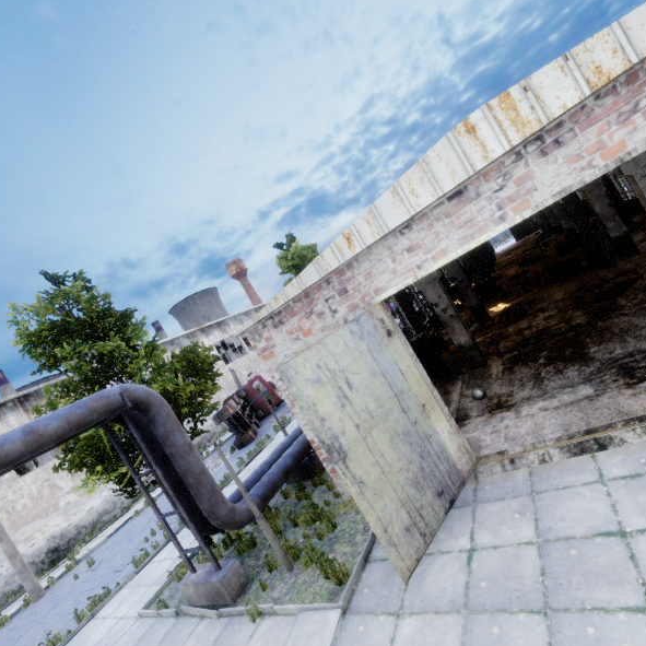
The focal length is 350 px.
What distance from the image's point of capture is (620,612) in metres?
3.63

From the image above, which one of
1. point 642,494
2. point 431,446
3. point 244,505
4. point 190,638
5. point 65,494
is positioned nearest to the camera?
point 642,494

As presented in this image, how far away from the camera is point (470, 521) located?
5.91 meters

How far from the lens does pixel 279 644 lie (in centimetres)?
568

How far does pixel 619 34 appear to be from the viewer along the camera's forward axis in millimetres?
4524

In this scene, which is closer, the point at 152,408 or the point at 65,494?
the point at 152,408

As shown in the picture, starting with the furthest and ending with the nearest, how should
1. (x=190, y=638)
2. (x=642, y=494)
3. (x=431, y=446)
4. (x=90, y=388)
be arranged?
(x=90, y=388), (x=190, y=638), (x=431, y=446), (x=642, y=494)

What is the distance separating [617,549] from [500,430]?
3.62 meters

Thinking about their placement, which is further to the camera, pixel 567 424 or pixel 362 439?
pixel 567 424

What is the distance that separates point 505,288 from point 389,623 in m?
21.5

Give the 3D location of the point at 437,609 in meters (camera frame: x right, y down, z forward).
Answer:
(1.58, 3.95, 4.76)

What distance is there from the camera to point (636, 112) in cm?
481

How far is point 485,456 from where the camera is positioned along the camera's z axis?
720cm

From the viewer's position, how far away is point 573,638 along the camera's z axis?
3.64m

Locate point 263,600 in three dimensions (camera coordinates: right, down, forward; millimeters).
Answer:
(-1190, 5590, 6929)

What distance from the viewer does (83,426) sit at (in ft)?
22.7

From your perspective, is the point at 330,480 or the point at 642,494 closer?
the point at 642,494

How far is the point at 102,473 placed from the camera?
8948 millimetres

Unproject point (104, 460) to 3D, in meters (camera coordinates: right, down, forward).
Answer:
(-6.20, 3.91, 9.81)

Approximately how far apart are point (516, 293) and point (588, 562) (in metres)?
17.4

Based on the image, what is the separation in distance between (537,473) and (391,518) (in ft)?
9.08

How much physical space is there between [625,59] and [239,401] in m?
24.9

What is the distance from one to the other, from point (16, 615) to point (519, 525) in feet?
70.0
